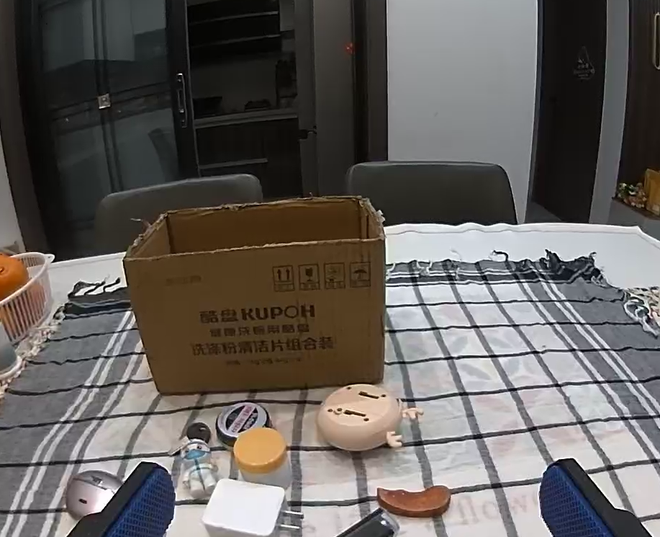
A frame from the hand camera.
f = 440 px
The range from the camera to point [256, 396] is 41.3 cm.
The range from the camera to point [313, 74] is 168.6 cm.
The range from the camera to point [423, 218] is 89.1 cm.
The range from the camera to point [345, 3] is 156.4 cm.
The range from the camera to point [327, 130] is 177.4 cm.
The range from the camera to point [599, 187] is 266.9 cm.
